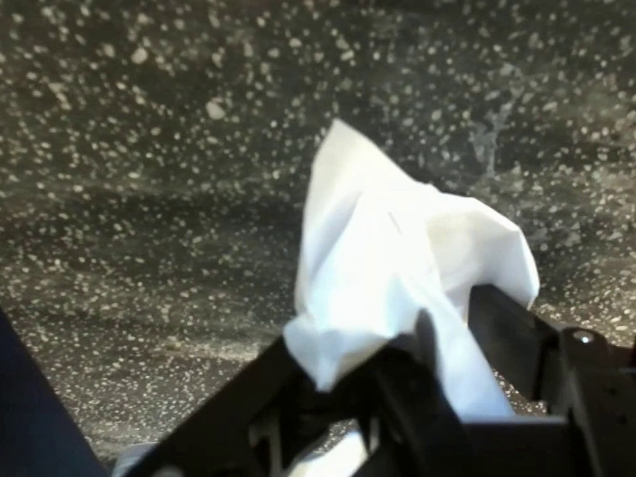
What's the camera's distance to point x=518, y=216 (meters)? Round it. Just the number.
0.14
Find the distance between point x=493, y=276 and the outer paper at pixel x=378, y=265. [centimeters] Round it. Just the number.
5
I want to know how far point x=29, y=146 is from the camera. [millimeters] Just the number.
134
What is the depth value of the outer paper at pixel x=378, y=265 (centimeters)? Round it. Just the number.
12
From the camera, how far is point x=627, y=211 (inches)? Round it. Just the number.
5
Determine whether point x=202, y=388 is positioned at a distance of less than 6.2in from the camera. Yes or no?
No.
